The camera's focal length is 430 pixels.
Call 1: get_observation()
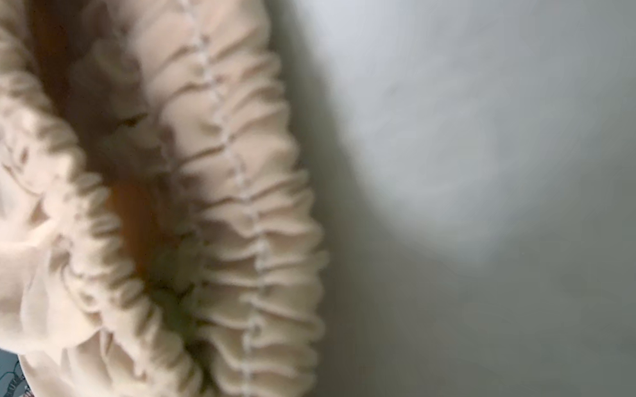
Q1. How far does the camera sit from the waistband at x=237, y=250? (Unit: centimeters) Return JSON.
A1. {"answer_cm": 6.0}

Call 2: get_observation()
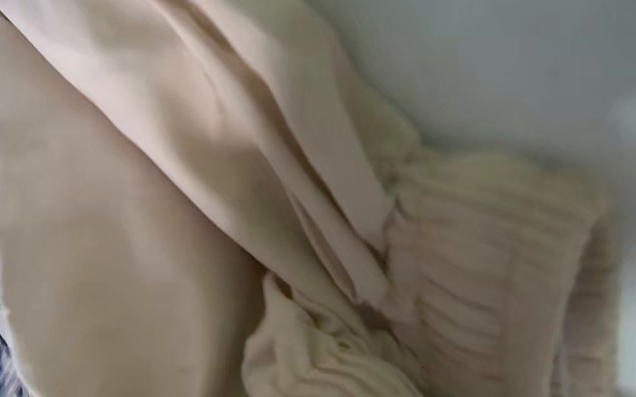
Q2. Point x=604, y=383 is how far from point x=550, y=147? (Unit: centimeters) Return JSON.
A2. {"answer_cm": 5.6}

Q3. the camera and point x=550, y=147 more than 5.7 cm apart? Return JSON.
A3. {"answer": true}

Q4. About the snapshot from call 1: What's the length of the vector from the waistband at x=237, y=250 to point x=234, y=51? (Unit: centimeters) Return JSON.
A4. {"answer_cm": 2.5}

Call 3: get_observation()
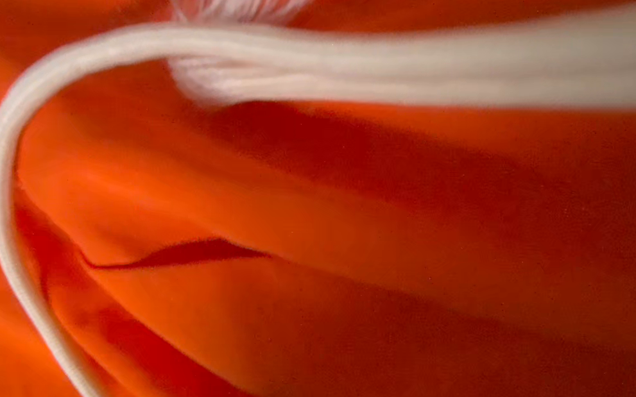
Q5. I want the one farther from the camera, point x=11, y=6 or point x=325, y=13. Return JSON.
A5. {"answer": "point x=11, y=6"}

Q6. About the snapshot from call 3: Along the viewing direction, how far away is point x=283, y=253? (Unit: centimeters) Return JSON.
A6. {"answer_cm": 8.9}

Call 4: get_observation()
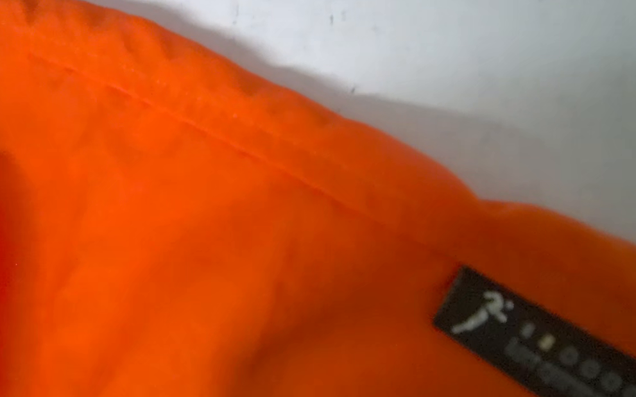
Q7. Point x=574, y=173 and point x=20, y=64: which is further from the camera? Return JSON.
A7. {"answer": "point x=20, y=64"}

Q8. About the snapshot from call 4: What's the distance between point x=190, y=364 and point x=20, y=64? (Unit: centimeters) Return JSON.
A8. {"answer_cm": 11.5}

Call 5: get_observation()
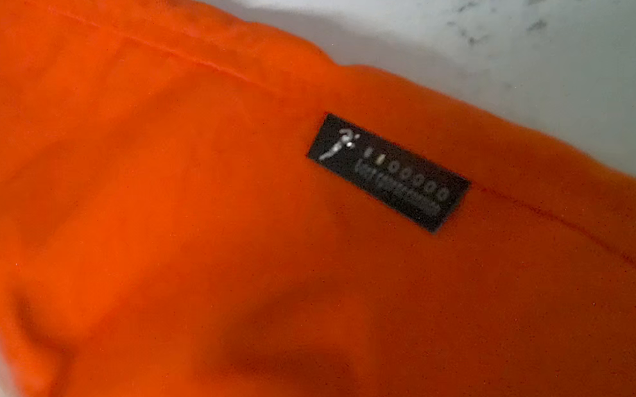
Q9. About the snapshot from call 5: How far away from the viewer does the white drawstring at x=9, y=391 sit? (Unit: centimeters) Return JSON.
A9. {"answer_cm": 12.5}

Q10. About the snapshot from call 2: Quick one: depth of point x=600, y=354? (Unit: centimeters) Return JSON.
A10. {"answer_cm": 10.2}

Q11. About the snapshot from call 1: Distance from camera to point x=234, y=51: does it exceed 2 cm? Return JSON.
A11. {"answer": true}

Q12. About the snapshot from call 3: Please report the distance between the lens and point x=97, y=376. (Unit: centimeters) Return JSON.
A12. {"answer_cm": 11.0}

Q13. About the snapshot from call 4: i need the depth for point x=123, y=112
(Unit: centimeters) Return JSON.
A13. {"answer_cm": 12.4}

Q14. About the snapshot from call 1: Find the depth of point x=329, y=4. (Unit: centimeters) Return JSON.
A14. {"answer_cm": 4.4}

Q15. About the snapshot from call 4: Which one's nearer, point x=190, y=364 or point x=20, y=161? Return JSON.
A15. {"answer": "point x=190, y=364"}

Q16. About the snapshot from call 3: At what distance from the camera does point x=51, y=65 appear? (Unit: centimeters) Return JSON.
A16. {"answer_cm": 8.4}

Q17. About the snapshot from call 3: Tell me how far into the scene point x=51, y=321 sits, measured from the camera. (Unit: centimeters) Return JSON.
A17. {"answer_cm": 10.7}

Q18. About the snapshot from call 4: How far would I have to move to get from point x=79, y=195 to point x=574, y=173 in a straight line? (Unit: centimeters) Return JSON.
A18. {"answer_cm": 12.8}

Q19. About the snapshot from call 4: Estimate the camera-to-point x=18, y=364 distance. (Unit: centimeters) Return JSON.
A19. {"answer_cm": 12.4}

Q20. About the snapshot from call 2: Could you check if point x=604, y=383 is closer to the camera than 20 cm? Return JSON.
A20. {"answer": true}

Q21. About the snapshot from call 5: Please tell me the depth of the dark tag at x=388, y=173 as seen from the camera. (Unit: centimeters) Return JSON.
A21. {"answer_cm": 11.6}

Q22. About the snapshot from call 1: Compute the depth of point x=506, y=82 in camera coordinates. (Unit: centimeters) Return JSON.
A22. {"answer_cm": 3.8}

